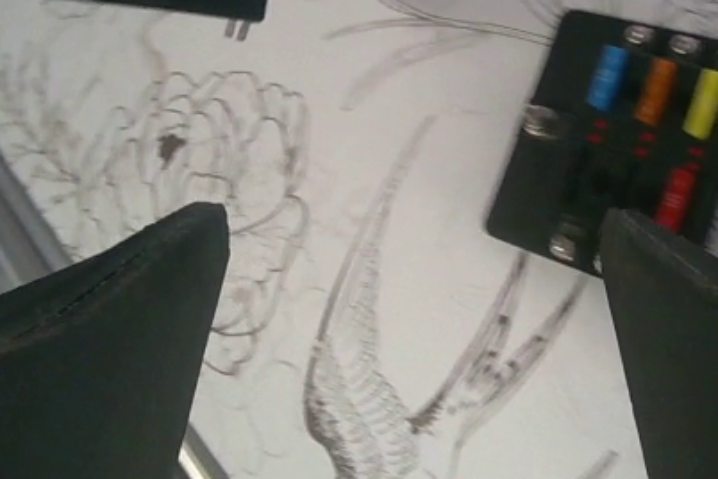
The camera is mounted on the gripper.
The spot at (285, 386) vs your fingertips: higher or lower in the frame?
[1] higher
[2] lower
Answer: 2
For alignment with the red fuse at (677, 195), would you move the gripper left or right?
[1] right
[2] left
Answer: 1
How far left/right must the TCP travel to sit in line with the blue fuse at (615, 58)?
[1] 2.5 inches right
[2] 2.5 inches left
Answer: 1
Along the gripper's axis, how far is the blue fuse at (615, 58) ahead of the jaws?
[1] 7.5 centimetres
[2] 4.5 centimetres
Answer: 1
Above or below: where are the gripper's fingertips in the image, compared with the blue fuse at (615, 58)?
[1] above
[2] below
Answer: 2
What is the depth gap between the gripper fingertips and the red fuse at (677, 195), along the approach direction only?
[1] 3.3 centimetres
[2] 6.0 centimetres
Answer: 1
